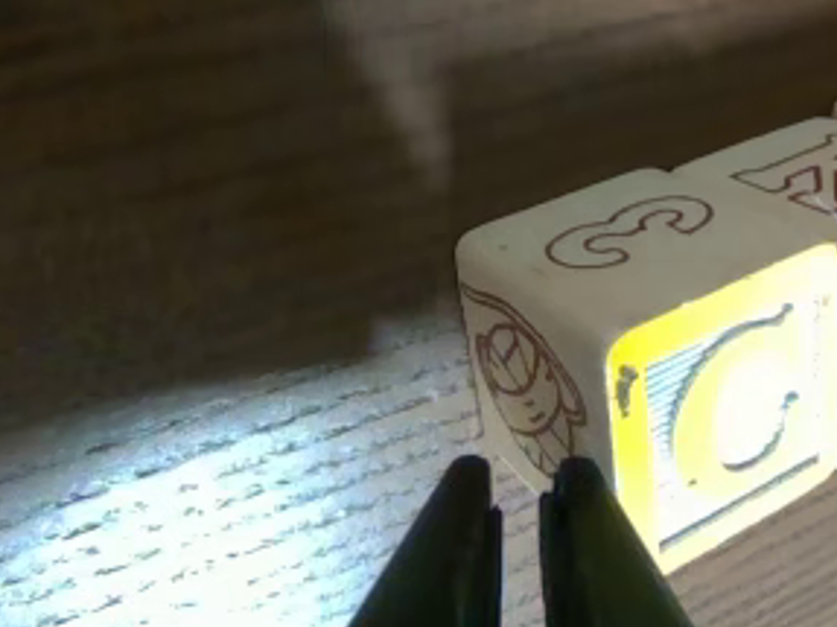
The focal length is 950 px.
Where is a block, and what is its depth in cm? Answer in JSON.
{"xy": [645, 293], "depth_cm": 9.1}
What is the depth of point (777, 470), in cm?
9.9
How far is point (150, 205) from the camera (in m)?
0.090
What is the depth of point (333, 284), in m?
0.102
